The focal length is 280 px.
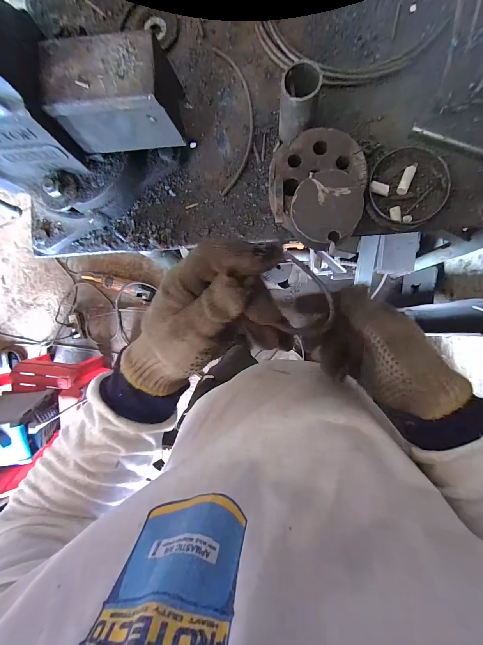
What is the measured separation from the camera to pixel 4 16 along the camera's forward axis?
232 mm

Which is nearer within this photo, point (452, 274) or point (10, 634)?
point (10, 634)

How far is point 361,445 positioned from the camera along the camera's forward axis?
240 mm

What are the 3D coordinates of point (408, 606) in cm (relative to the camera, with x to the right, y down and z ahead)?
(8.7, 14.9, 14.6)

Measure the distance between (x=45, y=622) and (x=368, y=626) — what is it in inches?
6.22

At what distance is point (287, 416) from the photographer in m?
0.251

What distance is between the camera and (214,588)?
5.68 inches

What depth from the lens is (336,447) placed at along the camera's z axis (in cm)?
23.5

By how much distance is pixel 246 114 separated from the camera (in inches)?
14.77

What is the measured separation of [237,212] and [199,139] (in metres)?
0.113

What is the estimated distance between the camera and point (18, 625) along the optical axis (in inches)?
5.17

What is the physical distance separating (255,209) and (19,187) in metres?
0.299

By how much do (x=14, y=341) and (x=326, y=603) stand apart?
5.561 ft

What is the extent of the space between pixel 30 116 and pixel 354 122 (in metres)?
0.356

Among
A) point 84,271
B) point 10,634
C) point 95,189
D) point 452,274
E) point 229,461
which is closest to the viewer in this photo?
point 10,634

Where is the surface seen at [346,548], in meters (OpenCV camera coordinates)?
(0.065, 0.139, 0.173)

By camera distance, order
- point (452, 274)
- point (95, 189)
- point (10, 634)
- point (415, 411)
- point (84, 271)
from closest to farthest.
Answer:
1. point (10, 634)
2. point (415, 411)
3. point (95, 189)
4. point (452, 274)
5. point (84, 271)

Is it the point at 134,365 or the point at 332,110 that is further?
the point at 332,110

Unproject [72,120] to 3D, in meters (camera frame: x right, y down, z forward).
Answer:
(-0.166, -0.198, 0.280)

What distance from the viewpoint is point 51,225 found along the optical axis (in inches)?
15.09

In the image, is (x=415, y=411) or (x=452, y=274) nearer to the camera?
(x=415, y=411)

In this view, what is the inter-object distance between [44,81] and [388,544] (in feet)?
1.502

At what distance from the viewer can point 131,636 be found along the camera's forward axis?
0.124 meters
